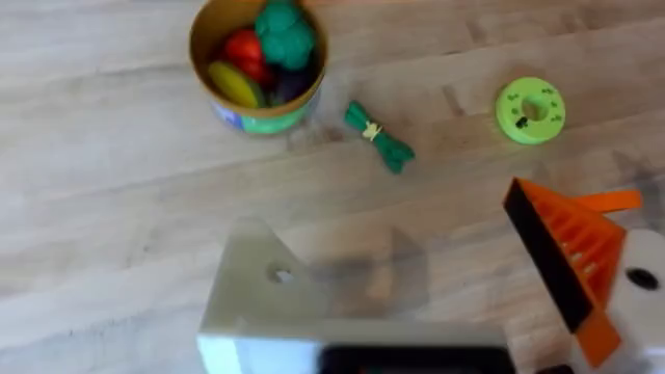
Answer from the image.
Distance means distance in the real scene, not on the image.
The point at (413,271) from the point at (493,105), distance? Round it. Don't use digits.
Twenty-seven centimetres.
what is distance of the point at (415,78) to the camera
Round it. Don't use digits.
Fifty-four centimetres.
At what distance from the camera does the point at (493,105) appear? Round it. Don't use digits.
Fifty-four centimetres.
